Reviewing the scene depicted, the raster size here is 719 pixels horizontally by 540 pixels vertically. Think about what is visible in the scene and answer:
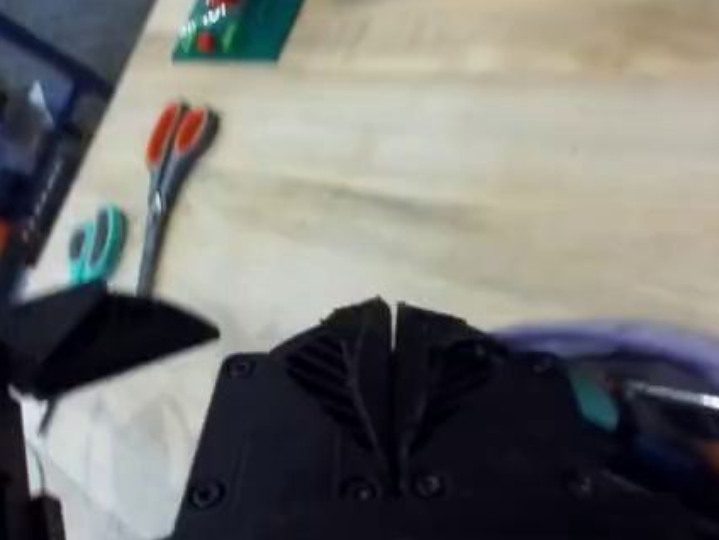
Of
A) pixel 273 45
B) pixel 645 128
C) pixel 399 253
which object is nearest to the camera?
pixel 645 128

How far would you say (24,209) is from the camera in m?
2.087

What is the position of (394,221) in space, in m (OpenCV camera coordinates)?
(0.023, -0.031, 0.402)

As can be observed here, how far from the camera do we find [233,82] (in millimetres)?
562

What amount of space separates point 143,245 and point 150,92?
181 millimetres

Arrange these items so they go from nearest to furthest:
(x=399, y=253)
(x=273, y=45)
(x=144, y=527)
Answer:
(x=399, y=253) → (x=144, y=527) → (x=273, y=45)

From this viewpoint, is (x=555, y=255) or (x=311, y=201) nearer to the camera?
(x=555, y=255)

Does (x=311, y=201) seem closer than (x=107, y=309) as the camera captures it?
No

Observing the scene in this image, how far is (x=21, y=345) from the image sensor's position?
307 millimetres

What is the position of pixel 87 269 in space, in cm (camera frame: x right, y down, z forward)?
(-24.9, -0.1, 58.0)

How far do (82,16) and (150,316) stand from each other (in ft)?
8.827

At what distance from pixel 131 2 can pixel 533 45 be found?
250.1 centimetres

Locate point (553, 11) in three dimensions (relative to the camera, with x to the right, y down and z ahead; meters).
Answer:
(0.121, -0.162, 0.381)

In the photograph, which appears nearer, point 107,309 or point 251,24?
point 107,309

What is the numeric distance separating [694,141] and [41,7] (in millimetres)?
3023

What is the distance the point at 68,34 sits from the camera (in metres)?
2.583

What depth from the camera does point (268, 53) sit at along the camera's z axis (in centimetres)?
54.1

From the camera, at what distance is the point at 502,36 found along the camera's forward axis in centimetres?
39.8

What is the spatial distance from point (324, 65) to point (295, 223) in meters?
0.137

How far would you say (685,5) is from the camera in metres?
0.331

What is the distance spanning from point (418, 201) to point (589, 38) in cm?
14.0

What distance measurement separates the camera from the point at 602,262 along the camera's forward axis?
31.3 centimetres

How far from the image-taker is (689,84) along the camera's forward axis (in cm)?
31.6
